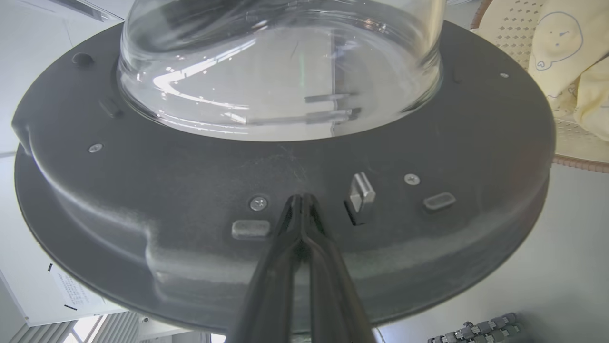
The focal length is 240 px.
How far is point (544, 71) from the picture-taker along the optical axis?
0.31 meters

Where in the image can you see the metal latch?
(360, 197)

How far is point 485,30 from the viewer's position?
1.146 ft

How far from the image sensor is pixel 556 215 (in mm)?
386

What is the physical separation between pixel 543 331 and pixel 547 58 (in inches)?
18.71

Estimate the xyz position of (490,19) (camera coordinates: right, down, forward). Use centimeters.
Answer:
(27.4, -22.2, 33.5)

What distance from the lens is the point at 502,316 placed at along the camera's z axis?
479 millimetres

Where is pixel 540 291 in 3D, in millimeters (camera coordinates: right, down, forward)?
(437, 223, 415)

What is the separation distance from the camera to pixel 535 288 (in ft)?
1.40

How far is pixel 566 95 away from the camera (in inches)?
11.67

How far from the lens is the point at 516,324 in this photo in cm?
45.7

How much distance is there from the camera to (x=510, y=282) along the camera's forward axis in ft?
1.56
